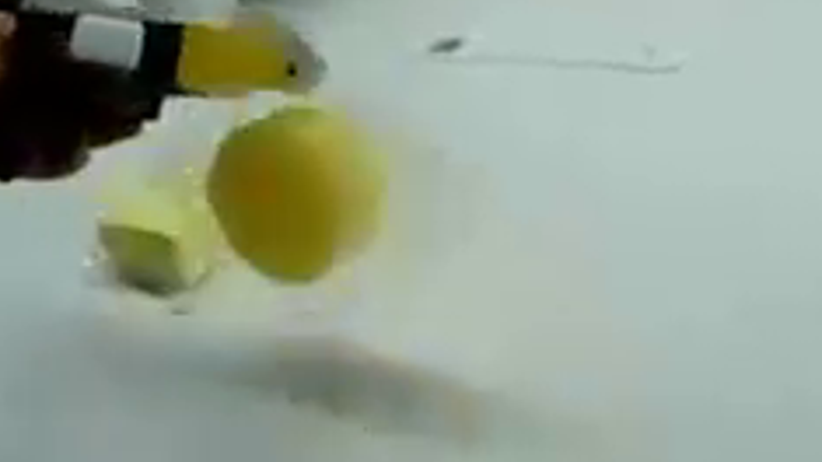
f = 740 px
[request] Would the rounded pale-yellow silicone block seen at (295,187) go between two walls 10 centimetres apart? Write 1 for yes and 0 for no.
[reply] 1
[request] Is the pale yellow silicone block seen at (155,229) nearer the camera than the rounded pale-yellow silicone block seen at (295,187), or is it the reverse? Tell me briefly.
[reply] Going with the rounded pale-yellow silicone block.
